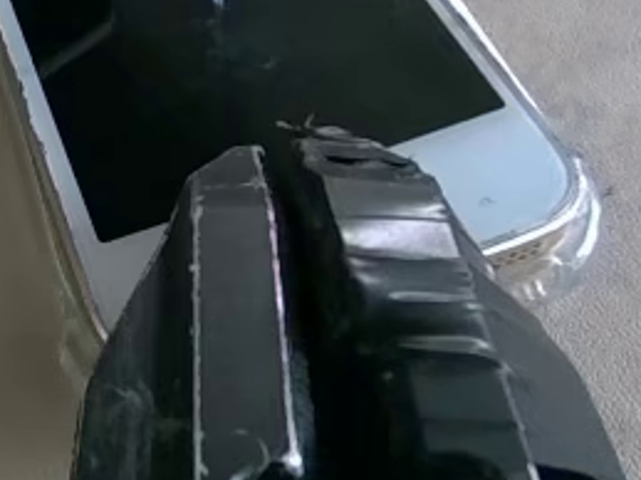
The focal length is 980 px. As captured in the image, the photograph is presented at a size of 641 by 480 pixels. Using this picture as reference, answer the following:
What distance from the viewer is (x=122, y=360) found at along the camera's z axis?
6.7 centimetres

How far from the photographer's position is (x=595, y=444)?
2.59 inches

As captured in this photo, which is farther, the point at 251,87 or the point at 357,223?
the point at 251,87

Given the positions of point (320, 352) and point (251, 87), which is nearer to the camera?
point (320, 352)

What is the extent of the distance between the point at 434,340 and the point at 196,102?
6.5cm

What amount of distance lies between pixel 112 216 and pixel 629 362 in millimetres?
62

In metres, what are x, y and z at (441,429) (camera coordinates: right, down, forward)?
(0.007, 0.011, 0.063)

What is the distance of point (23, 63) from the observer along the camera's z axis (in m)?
0.124

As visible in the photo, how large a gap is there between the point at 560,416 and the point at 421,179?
2.5cm

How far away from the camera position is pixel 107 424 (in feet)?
0.207

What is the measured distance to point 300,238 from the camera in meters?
0.076

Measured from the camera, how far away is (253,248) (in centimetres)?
7.2

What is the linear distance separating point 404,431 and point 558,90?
0.090 meters

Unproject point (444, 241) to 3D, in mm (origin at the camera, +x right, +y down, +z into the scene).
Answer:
(9, 0, 76)

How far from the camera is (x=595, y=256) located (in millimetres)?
128

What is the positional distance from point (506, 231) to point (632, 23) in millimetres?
51

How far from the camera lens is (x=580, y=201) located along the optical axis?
12.4 cm

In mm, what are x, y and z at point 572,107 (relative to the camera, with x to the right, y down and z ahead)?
(35, -19, 141)

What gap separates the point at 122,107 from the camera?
121 millimetres

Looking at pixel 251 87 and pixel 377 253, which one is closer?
pixel 377 253

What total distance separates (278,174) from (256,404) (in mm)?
27
